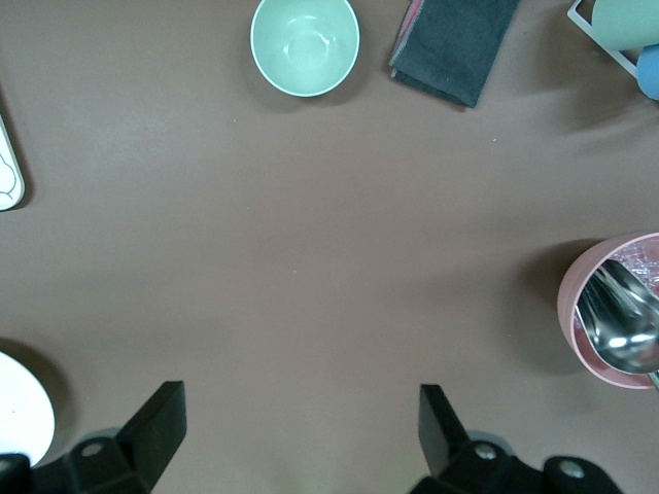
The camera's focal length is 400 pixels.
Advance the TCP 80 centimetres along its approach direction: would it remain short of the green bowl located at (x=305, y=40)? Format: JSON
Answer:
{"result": false}
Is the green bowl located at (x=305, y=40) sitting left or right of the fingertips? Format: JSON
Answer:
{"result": "left"}
